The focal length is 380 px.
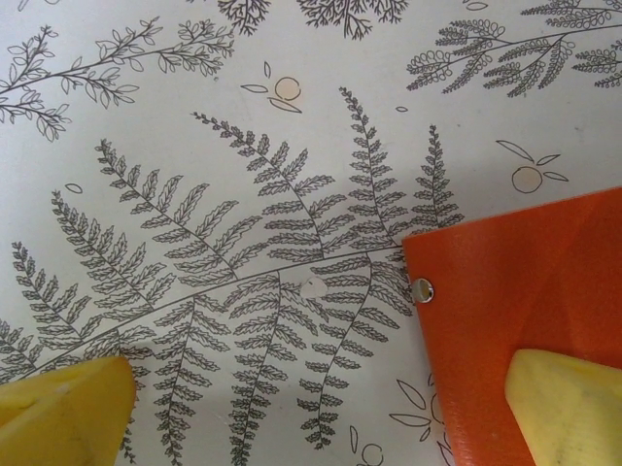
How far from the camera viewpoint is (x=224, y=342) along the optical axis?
10.4 cm

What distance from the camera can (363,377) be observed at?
0.337 feet

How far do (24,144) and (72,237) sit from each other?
0.03 m

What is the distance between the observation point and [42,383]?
7.6 cm

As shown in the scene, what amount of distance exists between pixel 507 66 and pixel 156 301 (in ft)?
0.40

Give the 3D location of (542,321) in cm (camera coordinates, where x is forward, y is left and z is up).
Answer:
(9.3, -5.6, -2.2)

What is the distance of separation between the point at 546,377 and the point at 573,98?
0.08 m

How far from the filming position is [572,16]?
112 mm

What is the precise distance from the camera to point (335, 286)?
10.5cm

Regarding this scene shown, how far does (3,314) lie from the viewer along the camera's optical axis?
0.346ft

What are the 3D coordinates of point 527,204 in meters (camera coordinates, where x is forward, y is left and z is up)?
(0.107, -0.060, 0.008)

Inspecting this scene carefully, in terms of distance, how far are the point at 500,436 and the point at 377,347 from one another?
0.04 metres

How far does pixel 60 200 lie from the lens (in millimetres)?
108

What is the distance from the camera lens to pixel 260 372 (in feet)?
0.34

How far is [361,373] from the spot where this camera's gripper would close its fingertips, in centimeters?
1.5

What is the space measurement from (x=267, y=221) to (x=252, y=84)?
1.61 inches

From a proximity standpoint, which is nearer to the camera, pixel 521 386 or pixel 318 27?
pixel 521 386

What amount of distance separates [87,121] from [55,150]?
13 millimetres

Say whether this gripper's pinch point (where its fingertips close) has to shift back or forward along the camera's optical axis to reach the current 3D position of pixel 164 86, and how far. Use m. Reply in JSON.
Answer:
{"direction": "forward", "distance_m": 0.017}

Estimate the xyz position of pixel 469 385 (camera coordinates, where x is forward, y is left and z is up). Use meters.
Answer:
(0.094, -0.039, -0.038)

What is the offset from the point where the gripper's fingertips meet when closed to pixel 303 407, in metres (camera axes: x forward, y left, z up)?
(0.008, 0.005, -0.013)

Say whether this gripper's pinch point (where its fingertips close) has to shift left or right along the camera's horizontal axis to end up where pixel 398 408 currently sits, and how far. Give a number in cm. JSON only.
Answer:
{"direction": "right", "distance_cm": 2.1}

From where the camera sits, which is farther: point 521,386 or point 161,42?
point 161,42

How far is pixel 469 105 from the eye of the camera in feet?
0.36
